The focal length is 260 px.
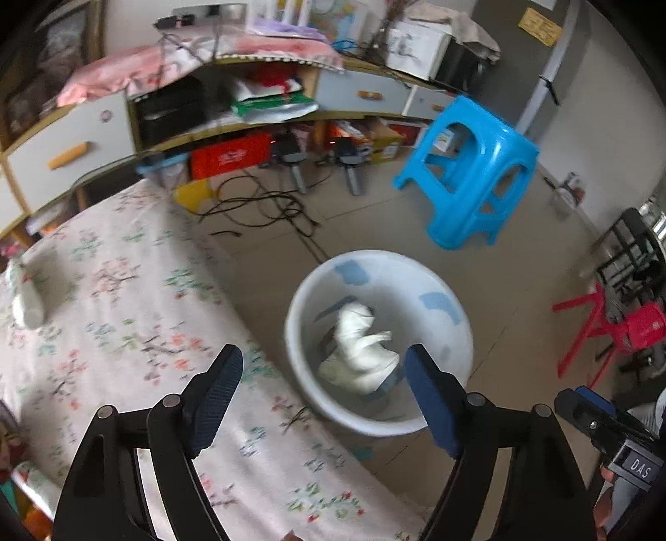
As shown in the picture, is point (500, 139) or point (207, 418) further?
point (500, 139)

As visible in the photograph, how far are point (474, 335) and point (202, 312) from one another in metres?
0.67

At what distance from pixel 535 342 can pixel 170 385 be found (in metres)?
0.98

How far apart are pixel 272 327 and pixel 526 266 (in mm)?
1065

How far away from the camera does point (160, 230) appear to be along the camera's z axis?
21.8cm

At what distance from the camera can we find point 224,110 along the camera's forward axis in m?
0.59

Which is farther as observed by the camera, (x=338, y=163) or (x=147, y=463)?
(x=338, y=163)

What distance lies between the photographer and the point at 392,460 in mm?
400

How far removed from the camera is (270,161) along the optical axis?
779 mm

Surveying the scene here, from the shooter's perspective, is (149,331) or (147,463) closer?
(147,463)

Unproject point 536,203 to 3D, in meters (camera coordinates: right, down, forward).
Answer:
(1.602, -0.585, 1.373)

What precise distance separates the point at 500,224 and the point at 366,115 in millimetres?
683

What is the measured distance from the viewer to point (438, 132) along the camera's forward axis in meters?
0.70

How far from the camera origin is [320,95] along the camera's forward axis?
26.44 inches

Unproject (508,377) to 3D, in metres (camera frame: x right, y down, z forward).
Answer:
(0.521, 0.276, 0.549)

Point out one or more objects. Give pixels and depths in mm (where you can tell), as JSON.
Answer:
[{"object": "floral tablecloth", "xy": [124, 300], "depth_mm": 172}, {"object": "crumpled white paper", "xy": [359, 349]}]

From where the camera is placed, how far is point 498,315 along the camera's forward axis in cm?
66.7

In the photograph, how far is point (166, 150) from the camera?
544mm
